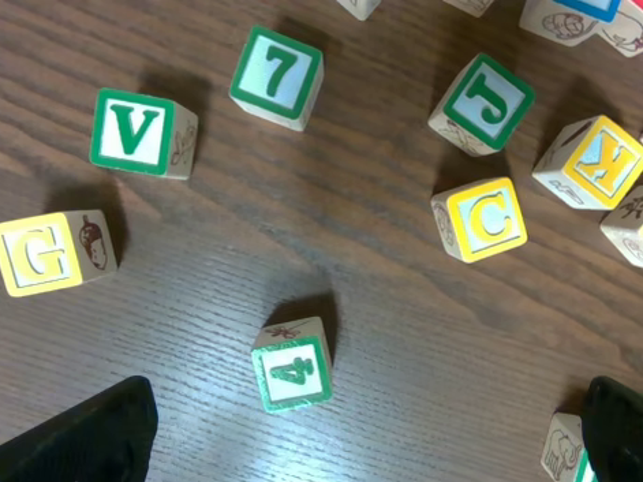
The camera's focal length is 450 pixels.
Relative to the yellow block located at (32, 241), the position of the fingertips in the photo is lower.
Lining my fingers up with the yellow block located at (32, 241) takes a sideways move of 0.133 metres left.
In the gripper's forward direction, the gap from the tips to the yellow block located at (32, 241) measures 0.088 metres.
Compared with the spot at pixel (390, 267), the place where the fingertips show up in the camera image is lower.
